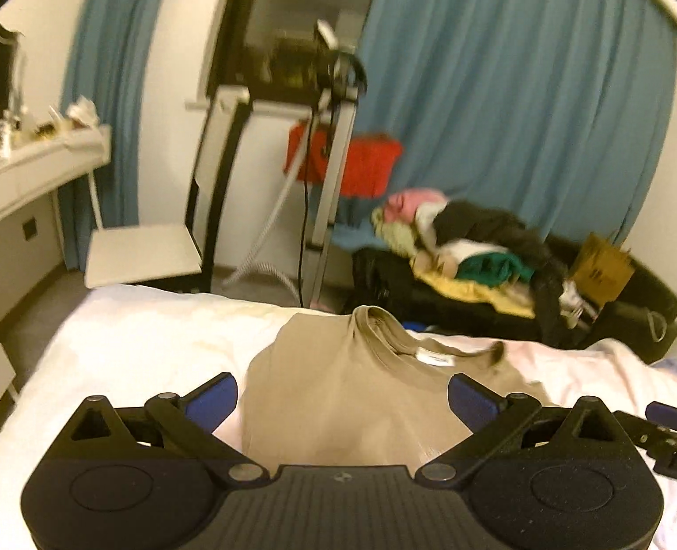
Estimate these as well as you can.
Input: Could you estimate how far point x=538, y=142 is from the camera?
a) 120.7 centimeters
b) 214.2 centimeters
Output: a
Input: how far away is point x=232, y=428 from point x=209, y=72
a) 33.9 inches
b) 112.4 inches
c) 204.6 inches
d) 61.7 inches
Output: d
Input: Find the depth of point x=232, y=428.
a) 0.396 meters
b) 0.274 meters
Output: b
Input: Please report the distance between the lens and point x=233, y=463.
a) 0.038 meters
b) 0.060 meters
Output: b
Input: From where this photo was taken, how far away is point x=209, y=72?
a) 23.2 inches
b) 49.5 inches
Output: b
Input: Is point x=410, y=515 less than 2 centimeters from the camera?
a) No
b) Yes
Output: a
